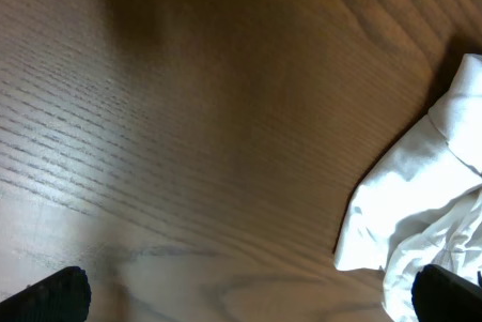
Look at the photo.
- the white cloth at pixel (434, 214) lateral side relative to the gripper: right
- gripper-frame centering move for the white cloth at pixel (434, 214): right by 15.5 cm, down by 9.8 cm
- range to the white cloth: 29.4 cm
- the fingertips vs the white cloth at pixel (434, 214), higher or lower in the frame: lower
